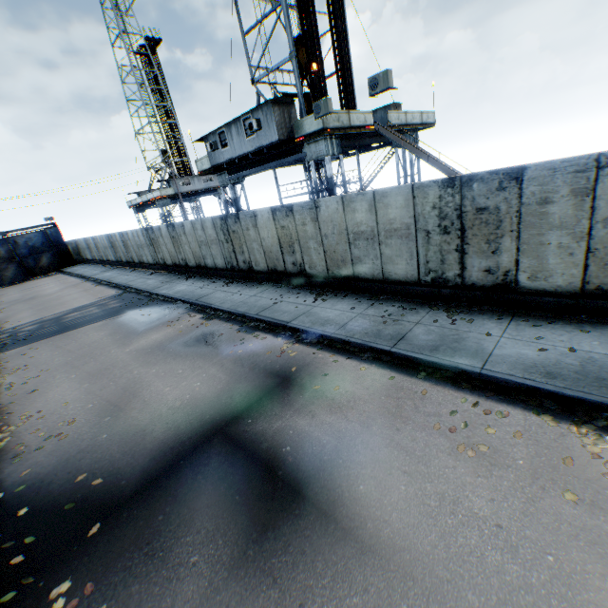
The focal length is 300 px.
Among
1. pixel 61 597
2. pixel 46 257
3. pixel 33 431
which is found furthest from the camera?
pixel 46 257

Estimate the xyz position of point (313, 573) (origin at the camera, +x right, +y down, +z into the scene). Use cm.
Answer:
(12, 316, 357)

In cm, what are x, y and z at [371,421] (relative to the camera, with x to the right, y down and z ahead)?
(124, 214, 555)

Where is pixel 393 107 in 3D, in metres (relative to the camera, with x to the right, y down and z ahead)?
(6.62, -14.47, 22.42)

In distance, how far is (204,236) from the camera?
1722cm

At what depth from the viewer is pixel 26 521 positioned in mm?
5059

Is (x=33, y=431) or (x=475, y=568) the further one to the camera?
(x=33, y=431)

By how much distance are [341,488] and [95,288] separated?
2632cm

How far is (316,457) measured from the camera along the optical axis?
5.06 metres

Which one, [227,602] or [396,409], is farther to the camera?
[396,409]

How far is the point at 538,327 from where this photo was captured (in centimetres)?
686

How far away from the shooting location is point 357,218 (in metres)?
9.90

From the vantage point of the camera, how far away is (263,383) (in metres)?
7.36

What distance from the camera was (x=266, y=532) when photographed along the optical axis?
13.5 ft

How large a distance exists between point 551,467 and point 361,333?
4.69 m

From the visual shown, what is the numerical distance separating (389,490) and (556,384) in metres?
3.48

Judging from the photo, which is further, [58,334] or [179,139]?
[179,139]

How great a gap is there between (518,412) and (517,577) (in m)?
2.55

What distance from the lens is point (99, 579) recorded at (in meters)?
3.98

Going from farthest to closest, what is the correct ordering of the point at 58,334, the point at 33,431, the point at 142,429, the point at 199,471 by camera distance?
the point at 58,334, the point at 33,431, the point at 142,429, the point at 199,471

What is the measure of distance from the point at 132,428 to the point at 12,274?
155 feet

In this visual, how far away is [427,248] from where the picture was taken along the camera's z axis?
872cm

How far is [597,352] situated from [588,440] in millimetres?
2203
